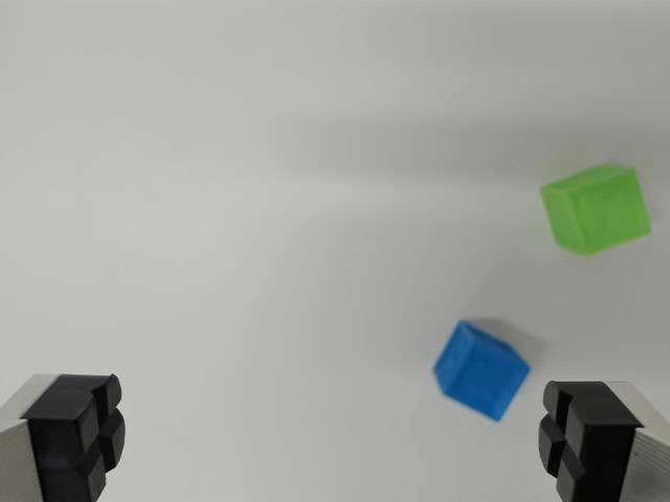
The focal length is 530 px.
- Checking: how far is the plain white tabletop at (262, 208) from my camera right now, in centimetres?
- about 46.5 centimetres
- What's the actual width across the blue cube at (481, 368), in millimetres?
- about 72 millimetres
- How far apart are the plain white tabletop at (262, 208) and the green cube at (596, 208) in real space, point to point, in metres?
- about 0.272 metres
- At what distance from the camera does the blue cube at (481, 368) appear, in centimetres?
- about 43.6 centimetres
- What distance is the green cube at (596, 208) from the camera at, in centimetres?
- about 41.3 centimetres
